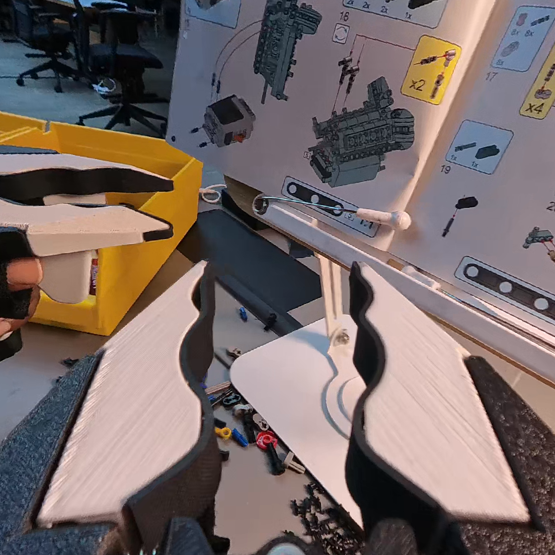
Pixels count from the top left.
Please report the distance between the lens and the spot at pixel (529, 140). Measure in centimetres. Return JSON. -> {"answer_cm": 18.0}
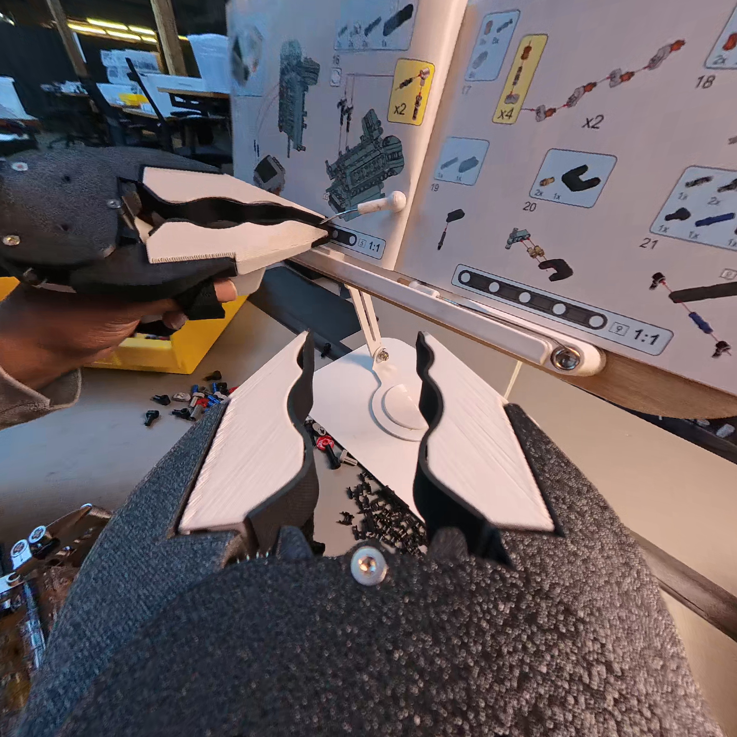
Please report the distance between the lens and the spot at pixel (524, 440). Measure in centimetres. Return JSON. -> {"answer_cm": 8.1}
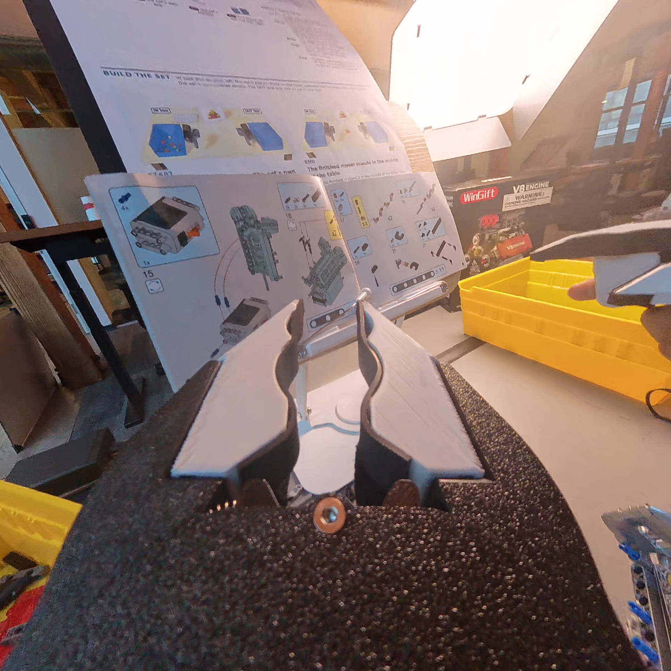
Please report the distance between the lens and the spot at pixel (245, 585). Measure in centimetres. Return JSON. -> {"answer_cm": 4.4}
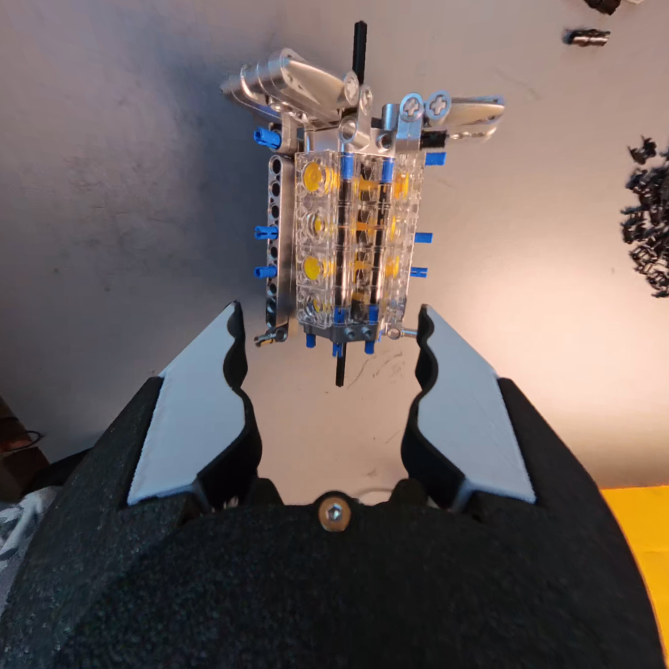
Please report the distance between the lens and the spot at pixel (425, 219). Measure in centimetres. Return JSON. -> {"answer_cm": 16.5}
